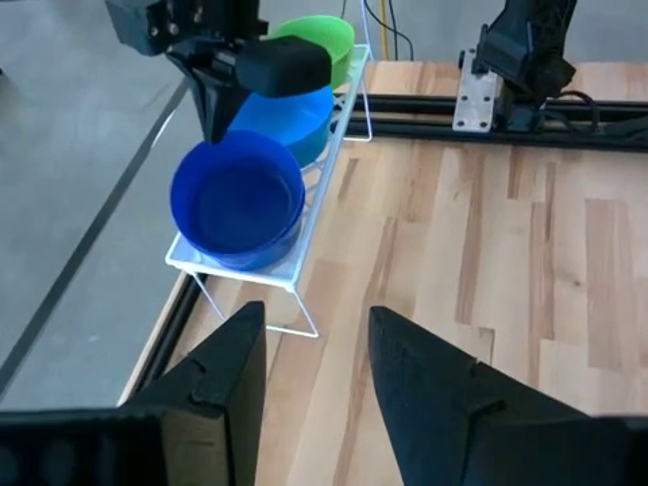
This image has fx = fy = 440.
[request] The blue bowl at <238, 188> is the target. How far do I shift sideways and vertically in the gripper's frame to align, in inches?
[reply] Left 2.2 in, down 1.6 in
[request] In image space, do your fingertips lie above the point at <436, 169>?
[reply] No
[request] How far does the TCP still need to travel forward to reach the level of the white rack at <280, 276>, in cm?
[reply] Roughly 26.2 cm
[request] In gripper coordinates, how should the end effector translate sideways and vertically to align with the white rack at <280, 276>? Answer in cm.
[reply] Left 1.3 cm, down 10.2 cm
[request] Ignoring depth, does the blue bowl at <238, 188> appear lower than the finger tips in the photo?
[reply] No
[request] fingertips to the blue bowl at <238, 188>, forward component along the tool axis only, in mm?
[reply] Roughly 338 mm
